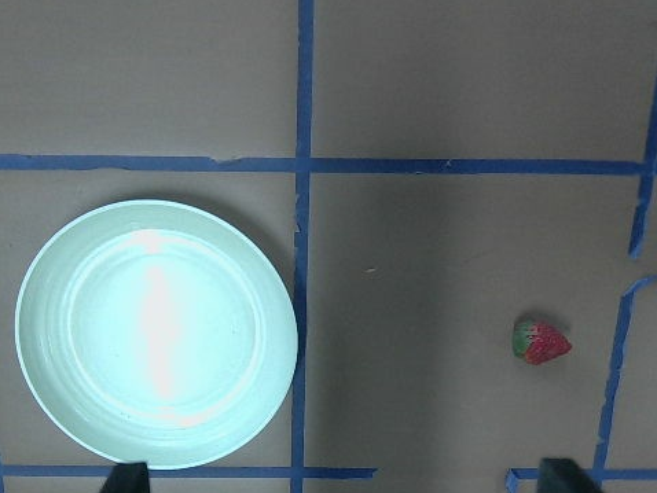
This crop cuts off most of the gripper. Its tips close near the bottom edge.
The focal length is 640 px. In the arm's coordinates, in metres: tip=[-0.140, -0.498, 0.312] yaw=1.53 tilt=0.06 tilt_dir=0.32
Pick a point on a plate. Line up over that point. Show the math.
Plate: pixel (157, 324)
Where the gripper would land: (312, 264)
Error right in the picture ≈ -0.112 m
Error up in the picture ≈ -0.041 m
Picture right, in the arm's axes = (cos(yaw), sin(yaw)) = (cos(1.53), sin(1.53)) = (0.041, 0.999)
Picture up, in the arm's axes = (-sin(yaw), cos(yaw)) = (-0.999, 0.041)
Move = error right · picture right + error up · picture up = -0.112 · (0.041, 0.999) + (-0.041) · (-0.999, 0.041) = (0.036, -0.114) m
Goal = tip + move = (-0.140, -0.498) + (0.036, -0.114) = (-0.104, -0.612) m
Distance to move = √(0.036² + (-0.114)²) = 0.120 m
Lined up before moving (within 0.02 m)? 0.120 ≥ 0.02, so no
